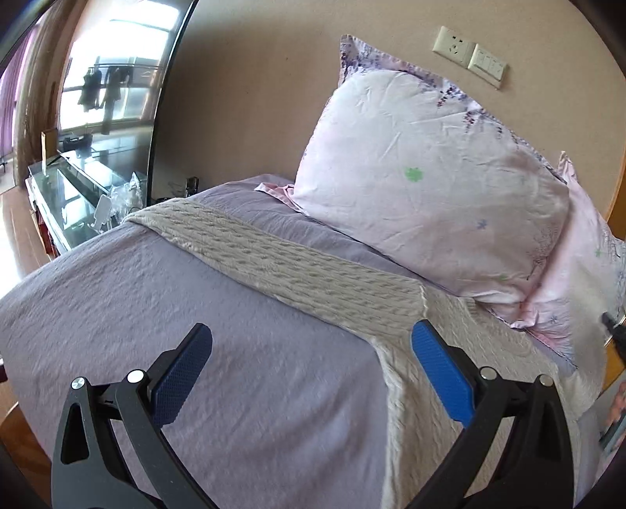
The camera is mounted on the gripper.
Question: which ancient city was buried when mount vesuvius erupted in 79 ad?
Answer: pompeii was buried by the eruption of mount vesuvius.

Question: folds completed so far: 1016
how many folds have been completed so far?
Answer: 1016 folds

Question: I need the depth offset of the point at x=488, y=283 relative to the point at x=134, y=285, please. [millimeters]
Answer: 157

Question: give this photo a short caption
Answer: gripper over a neatly made bed

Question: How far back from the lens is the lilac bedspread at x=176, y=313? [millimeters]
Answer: 177

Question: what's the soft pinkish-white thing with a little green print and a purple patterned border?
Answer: a pillow

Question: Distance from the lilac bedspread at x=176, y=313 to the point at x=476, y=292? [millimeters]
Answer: 444

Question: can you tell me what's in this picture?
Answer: a robot gripper with blue pads reaches over a bed with a lilac cover, a cream knitted item and floral pillows, next to a glass-topped surface and a big glossy dark panel.

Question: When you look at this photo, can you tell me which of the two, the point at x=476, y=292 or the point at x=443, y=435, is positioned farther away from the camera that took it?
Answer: point at x=476, y=292

